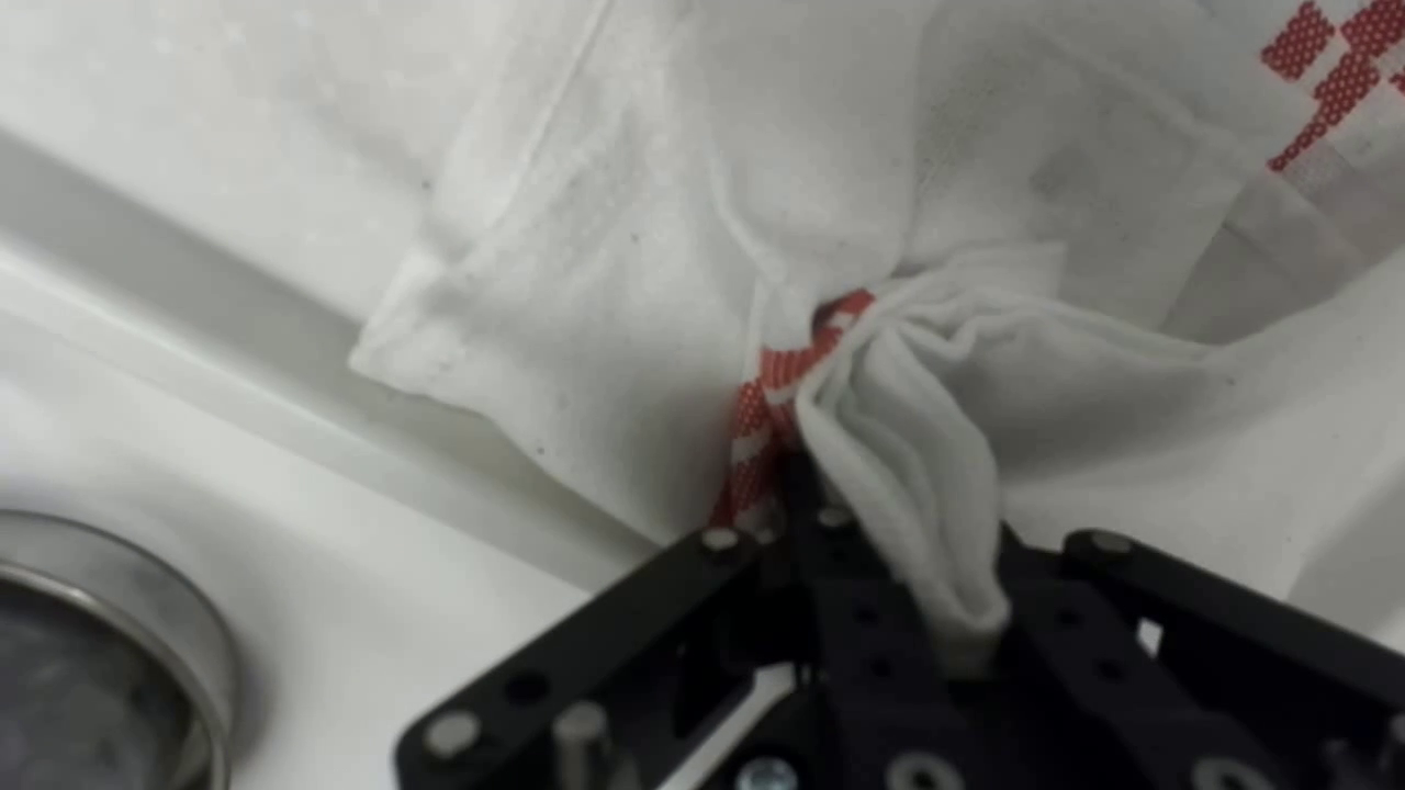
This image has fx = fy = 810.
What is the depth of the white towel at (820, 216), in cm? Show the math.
True size ≈ 15.8 cm
Opposite edges: (501, 64), (1199, 397)
Size in pixels = √((1199 − 501)² + (397 − 64)²) = 773 px
Distance from the camera = focal length × true size ÷ size in pixels = 810 × 15.8 ÷ 773 = 16.6 cm
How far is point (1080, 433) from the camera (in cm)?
17.4
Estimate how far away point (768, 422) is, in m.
0.165
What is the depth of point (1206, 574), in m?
0.118
